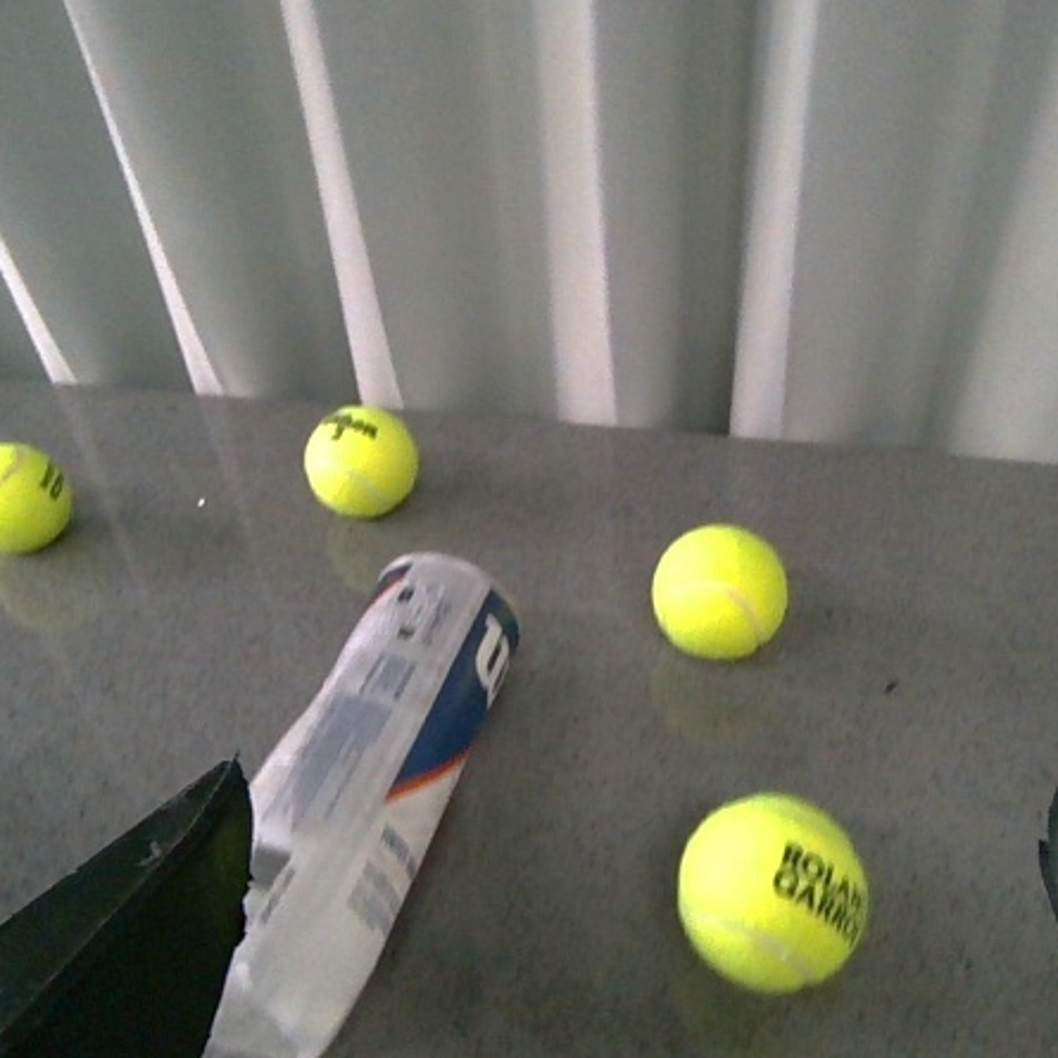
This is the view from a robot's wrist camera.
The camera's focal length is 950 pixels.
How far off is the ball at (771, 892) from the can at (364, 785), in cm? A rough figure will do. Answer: My estimate is 15 centimetres.
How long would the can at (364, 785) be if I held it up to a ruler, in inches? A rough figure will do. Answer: Approximately 9 inches.
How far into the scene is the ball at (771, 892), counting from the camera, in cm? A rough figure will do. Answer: The depth is 31 centimetres.
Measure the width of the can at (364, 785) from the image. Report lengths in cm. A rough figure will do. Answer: Around 7 centimetres across.
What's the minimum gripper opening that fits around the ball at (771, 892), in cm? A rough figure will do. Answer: I'd estimate 7 centimetres.
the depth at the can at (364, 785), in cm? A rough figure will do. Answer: Looks like 35 centimetres.
